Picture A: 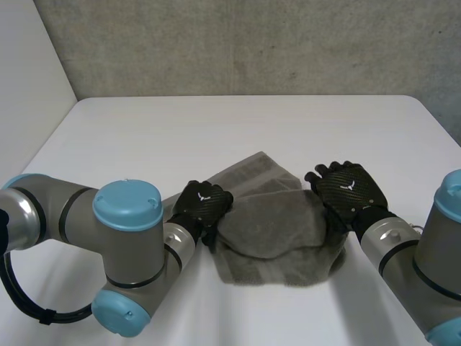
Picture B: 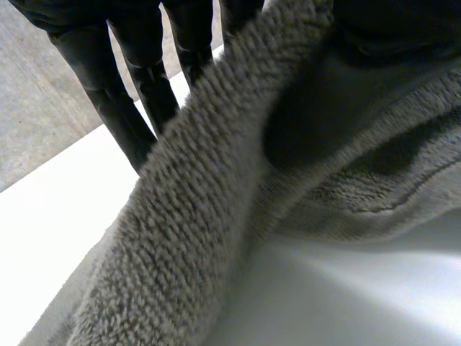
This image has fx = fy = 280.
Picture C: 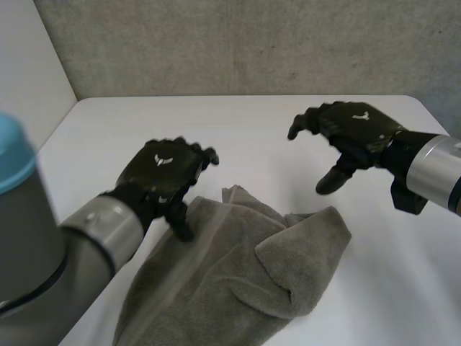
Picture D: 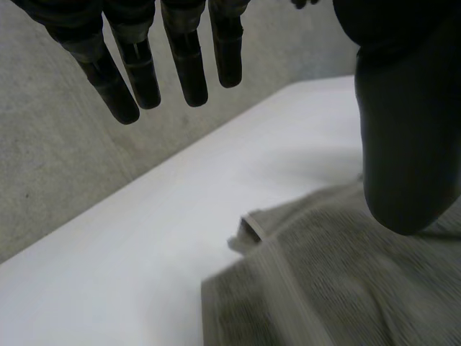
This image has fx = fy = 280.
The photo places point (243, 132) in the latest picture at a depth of 73.9cm.
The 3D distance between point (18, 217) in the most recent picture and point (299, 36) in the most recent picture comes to 100.2cm.
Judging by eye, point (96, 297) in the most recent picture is 38.1cm from the camera.
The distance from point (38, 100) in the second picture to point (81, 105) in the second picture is 7.5cm.
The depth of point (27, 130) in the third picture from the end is 54.4cm.
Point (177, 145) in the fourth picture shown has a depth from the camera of 80.2cm.
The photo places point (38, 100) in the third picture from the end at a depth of 54.8cm.
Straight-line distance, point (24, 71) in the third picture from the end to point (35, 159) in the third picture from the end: 16.7cm.
